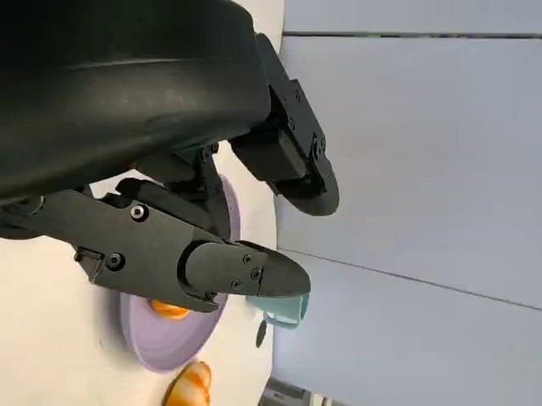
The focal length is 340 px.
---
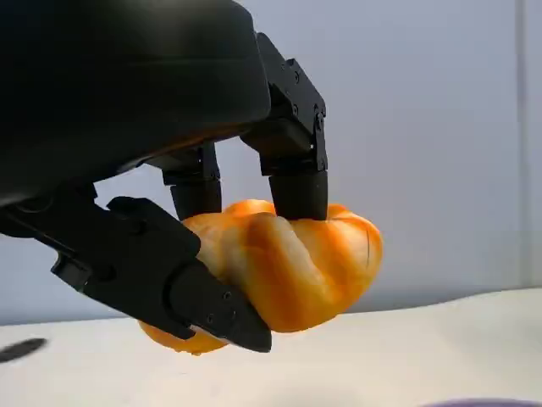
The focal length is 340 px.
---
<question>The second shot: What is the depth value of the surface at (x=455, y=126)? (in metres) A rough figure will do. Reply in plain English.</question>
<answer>The image puts the surface at (x=455, y=126) at a depth of 0.38 m.</answer>
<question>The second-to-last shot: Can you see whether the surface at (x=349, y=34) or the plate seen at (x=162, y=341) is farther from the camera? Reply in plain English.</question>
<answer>Of the surface at (x=349, y=34) and the plate seen at (x=162, y=341), the one farther from the camera is the surface at (x=349, y=34).</answer>
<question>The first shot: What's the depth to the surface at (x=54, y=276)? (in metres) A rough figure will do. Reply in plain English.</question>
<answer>The image puts the surface at (x=54, y=276) at a depth of 0.22 m.</answer>
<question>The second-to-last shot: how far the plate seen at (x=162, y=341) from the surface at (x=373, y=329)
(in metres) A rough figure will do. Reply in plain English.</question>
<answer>In the real scene, the plate seen at (x=162, y=341) and the surface at (x=373, y=329) are separated by 0.47 m, point to point.</answer>
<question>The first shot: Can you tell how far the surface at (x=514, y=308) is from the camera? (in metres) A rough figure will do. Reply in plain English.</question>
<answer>Relative to the camera, the surface at (x=514, y=308) sits at a depth of 0.54 m.</answer>
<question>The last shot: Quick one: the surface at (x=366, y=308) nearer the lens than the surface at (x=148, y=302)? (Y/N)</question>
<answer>N</answer>
